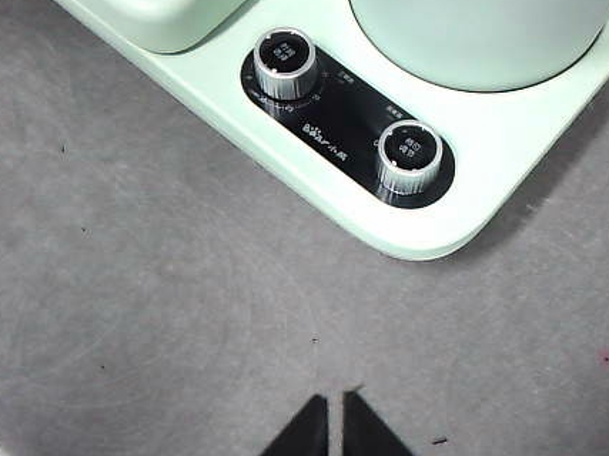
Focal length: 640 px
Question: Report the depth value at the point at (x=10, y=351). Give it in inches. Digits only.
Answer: 14.4

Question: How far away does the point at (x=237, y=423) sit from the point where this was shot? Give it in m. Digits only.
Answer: 0.345

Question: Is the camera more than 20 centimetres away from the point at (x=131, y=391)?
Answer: yes

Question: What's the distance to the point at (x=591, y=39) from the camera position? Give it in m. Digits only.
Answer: 0.347

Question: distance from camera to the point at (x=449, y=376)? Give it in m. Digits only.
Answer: 0.351

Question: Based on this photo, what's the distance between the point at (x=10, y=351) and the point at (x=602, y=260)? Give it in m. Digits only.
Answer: 0.345

